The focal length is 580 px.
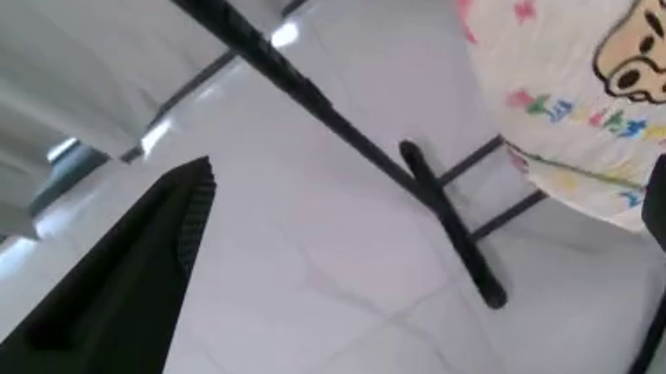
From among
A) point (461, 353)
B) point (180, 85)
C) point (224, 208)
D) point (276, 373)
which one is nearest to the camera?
point (461, 353)

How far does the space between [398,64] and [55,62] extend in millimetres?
849

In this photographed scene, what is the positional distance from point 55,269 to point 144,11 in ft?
2.534

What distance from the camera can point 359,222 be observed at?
123.8cm

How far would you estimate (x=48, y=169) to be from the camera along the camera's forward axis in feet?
5.571

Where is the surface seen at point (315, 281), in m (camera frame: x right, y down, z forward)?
(-0.034, 0.206, 1.237)

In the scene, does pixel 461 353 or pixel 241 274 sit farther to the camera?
pixel 241 274

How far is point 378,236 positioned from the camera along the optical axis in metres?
1.199

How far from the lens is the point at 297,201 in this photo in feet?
4.404

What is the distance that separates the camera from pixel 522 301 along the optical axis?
3.266ft

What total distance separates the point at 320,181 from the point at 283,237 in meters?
0.154

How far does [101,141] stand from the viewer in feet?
5.283

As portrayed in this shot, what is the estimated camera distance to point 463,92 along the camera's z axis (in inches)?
48.30

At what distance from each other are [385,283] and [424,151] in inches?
11.61

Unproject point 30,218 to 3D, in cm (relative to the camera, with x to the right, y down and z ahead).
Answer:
(-90.3, 9.6, 179.3)

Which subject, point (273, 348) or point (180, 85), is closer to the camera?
point (273, 348)

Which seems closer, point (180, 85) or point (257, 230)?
point (257, 230)

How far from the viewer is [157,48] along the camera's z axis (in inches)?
61.35

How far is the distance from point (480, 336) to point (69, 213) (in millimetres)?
1291

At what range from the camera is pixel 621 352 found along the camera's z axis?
2.902 ft

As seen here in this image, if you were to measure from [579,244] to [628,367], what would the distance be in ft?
0.725

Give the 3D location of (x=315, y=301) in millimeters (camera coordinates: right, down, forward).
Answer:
(-34, 244, 1220)

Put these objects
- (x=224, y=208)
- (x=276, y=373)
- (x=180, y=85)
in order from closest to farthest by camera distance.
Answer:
(x=276, y=373) → (x=224, y=208) → (x=180, y=85)
